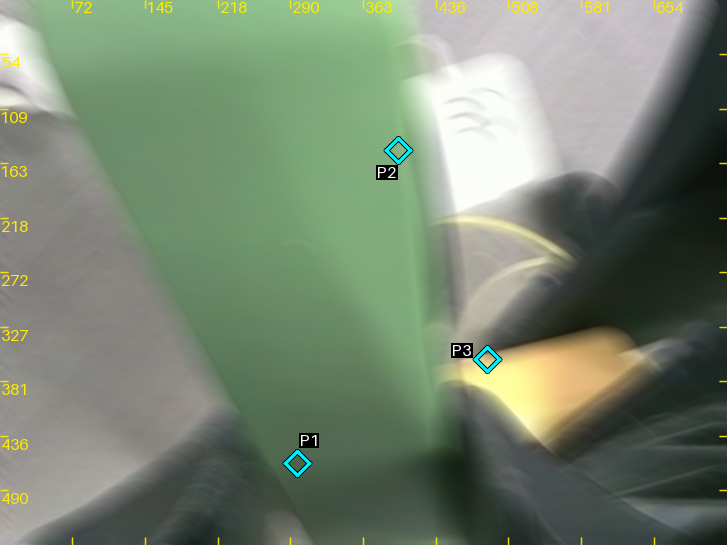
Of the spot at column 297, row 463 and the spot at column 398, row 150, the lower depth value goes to the spot at column 398, row 150.
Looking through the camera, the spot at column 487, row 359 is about 6.5 in away.
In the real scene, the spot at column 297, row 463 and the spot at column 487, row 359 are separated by 2.6 in, point to point.
